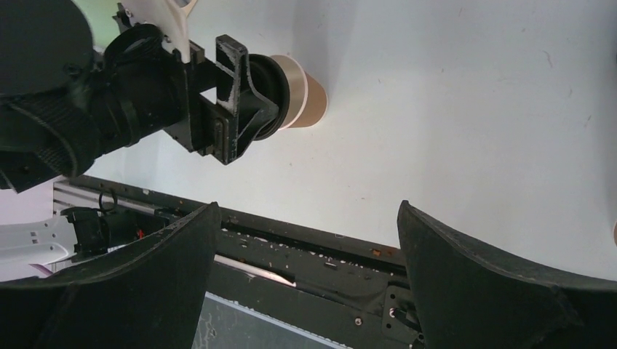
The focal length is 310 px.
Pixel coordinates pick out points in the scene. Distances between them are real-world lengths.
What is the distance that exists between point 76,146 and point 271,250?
359 mm

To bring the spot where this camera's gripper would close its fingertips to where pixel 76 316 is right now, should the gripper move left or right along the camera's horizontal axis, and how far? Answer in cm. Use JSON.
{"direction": "left", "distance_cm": 4.2}

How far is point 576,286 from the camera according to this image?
54mm

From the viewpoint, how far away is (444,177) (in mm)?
371

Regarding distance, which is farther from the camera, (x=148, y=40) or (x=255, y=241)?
(x=255, y=241)

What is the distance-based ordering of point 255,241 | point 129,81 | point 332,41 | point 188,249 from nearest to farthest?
point 188,249 < point 129,81 < point 332,41 < point 255,241

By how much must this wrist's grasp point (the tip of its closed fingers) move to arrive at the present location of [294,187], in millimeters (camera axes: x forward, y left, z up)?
(314, 23, -2)

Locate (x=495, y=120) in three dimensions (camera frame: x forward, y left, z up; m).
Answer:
(0.344, -0.203, 0.060)

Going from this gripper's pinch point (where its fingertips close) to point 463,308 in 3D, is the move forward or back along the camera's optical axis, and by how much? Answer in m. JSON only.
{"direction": "back", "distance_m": 0.063}

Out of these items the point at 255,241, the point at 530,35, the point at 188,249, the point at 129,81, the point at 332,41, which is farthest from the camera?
the point at 255,241

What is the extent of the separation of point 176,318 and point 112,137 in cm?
14.0

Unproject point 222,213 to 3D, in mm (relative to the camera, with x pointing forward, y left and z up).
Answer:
(530, 150, -65)

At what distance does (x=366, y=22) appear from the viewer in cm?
40.3

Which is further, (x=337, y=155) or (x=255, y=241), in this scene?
(x=255, y=241)

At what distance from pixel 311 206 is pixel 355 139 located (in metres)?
0.116

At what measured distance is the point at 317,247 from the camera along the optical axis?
452mm

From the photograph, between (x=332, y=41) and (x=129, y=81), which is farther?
(x=332, y=41)

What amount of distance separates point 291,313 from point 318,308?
0.048 m

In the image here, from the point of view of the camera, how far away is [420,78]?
37.7 centimetres

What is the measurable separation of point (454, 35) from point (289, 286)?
0.399 metres

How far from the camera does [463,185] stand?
36.2 centimetres

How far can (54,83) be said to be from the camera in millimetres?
127

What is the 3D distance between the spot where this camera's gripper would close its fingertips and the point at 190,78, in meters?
0.124

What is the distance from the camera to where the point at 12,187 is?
16.6 cm

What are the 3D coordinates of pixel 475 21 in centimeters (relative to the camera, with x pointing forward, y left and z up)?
(34.8, -18.4, 17.2)

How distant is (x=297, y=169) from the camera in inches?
18.05

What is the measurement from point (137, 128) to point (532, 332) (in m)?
0.220
